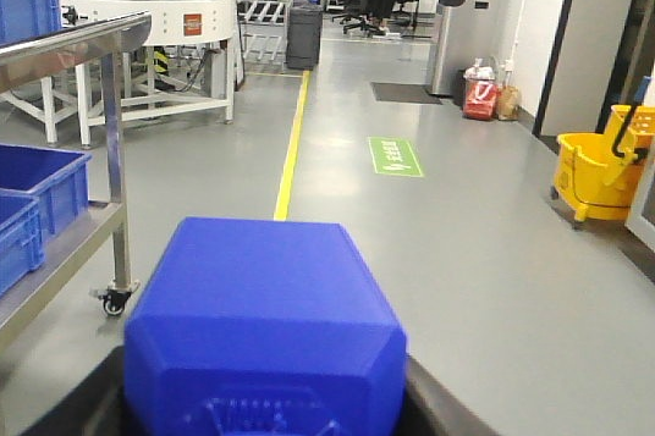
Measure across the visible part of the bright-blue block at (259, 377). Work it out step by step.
True size ≈ 4.5 cm
Edge pixels: (126, 377), (403, 377)
Size in pixels = 403 − 126 = 277 px
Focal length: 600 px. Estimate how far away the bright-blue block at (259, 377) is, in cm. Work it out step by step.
Distance from the camera = focal length × true size ÷ size in pixels = 600 × 4.5 ÷ 277 = 9.7 cm
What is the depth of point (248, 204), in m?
2.84
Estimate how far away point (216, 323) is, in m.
0.10
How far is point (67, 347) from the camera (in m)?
1.79
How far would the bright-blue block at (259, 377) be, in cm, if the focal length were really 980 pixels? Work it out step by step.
Distance from the camera = focal length × true size ÷ size in pixels = 980 × 4.5 ÷ 277 = 15.9 cm
